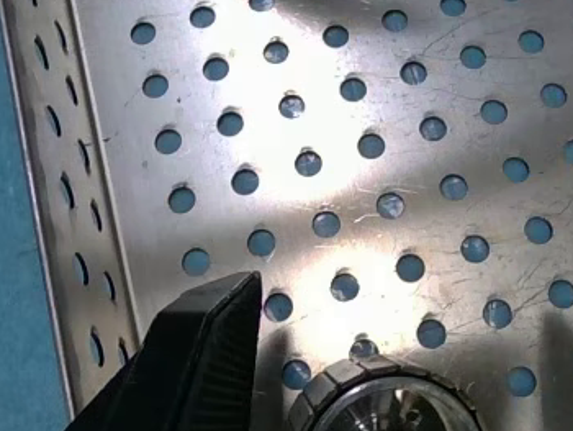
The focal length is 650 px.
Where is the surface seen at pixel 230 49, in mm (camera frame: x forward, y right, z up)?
(154, -13, 38)

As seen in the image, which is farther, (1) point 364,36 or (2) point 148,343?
(1) point 364,36

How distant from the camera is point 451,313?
131 mm

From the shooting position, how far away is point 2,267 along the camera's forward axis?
129 mm

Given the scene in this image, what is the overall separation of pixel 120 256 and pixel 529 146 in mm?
91

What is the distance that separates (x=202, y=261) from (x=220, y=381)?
0.062 m

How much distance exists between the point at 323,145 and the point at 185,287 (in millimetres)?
43

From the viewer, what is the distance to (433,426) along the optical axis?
0.351ft

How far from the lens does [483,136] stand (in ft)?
0.467

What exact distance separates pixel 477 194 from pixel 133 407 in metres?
0.094

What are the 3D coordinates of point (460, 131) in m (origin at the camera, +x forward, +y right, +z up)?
(0.143, 0.039, 0.019)

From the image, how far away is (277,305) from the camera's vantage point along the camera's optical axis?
0.441ft

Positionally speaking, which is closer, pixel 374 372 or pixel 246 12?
pixel 374 372

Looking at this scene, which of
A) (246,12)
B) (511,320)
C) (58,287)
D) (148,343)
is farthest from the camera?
(246,12)

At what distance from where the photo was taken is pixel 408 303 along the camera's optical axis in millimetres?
132

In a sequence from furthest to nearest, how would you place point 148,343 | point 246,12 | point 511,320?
point 246,12 > point 511,320 > point 148,343

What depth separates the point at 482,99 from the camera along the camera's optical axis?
145 millimetres

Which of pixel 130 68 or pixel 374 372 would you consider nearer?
pixel 374 372

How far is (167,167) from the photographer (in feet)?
0.475

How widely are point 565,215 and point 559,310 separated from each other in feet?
0.069

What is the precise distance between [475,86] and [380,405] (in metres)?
0.078

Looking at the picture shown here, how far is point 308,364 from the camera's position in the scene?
0.425 ft

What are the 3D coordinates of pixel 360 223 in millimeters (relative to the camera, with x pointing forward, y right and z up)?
(138, 16, -2)
